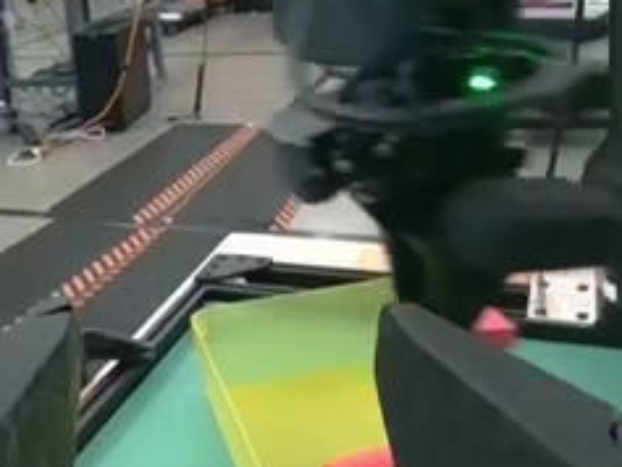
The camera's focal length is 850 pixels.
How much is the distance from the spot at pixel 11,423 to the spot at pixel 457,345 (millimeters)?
48 millimeters

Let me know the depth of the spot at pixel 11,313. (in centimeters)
272.1 centimeters

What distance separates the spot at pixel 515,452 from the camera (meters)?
0.078 meters

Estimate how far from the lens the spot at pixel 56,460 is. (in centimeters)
8.7 centimeters

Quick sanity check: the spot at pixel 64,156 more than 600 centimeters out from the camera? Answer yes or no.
No

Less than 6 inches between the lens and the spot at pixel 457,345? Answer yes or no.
Yes

